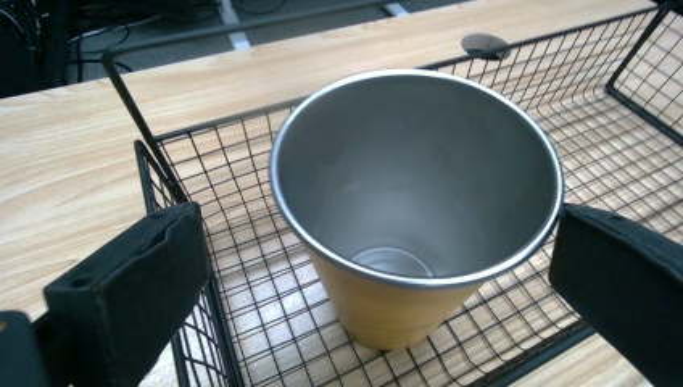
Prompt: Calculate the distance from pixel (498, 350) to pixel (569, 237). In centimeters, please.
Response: Approx. 12.8 centimeters

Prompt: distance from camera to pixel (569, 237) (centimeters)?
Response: Approx. 7.9 centimeters

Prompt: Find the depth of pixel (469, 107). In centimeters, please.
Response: Approx. 12.9 centimeters

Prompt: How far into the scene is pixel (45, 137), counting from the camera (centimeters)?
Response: Approx. 25.9 centimeters

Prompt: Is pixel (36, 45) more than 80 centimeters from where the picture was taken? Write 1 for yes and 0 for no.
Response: 1

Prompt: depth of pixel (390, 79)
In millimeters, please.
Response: Approx. 129 millimeters

